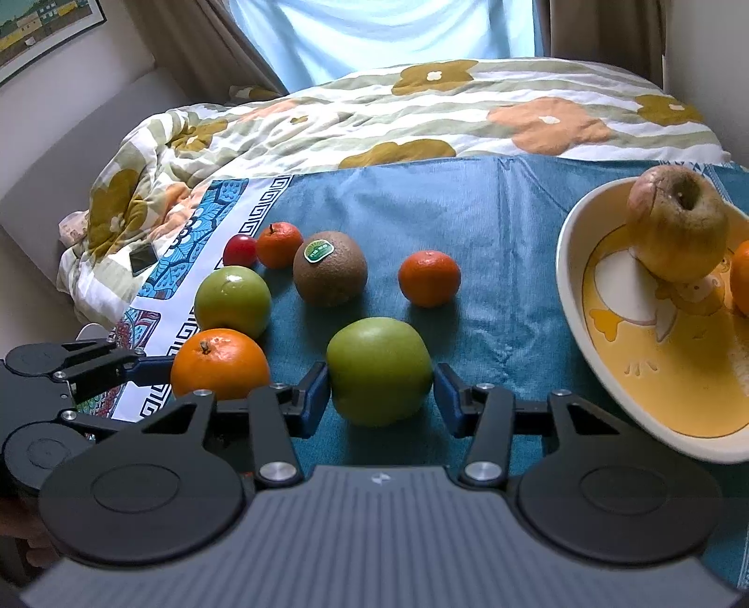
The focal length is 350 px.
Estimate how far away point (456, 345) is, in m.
0.20
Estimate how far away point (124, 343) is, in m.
0.28
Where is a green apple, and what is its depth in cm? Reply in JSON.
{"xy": [378, 358], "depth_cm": 13.2}
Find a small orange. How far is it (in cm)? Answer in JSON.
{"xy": [427, 275], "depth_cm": 20.1}
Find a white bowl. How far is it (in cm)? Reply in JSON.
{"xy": [599, 212], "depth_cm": 19.5}
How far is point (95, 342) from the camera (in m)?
0.17
